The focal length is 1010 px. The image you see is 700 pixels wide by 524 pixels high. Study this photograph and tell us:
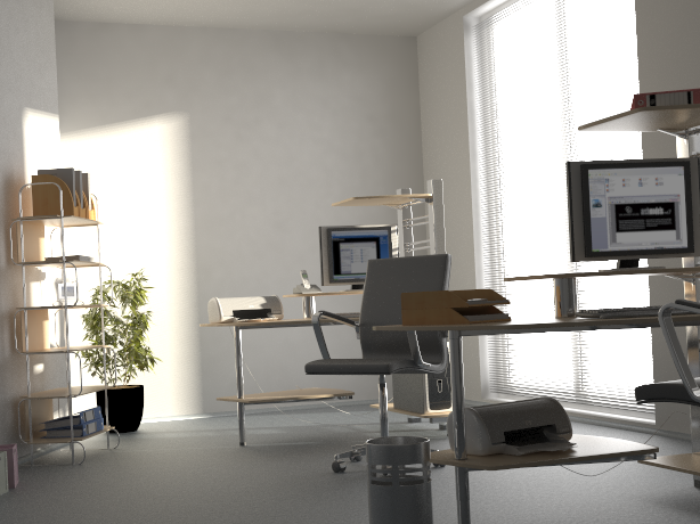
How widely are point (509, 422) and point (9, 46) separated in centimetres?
392

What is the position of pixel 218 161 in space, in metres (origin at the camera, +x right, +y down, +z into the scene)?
(-1.01, -0.78, 7.77)

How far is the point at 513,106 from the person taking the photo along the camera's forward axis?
23.7ft

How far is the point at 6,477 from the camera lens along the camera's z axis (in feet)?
15.4

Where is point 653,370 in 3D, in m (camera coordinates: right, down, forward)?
(1.70, 0.61, 5.74)

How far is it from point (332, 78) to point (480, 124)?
1.30 m

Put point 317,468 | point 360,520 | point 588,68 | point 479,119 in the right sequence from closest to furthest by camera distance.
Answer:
1. point 360,520
2. point 317,468
3. point 588,68
4. point 479,119

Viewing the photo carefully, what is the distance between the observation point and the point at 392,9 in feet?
25.1

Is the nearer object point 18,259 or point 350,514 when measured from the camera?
point 350,514

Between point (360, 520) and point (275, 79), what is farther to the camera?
point (275, 79)

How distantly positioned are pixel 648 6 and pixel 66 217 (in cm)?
342

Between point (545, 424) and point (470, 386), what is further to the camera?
point (470, 386)

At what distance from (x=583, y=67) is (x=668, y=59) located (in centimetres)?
93

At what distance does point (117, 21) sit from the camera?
750 cm

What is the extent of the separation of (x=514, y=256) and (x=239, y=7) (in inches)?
106

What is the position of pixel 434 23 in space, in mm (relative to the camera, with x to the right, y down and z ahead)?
(666, -1881, 8085)

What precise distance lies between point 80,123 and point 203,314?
1687mm

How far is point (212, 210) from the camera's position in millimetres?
7734

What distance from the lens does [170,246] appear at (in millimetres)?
7602

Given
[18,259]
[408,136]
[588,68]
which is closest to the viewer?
[18,259]

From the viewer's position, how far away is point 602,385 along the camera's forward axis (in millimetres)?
6500

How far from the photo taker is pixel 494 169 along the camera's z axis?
7.46 m

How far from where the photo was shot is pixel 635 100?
3824 millimetres
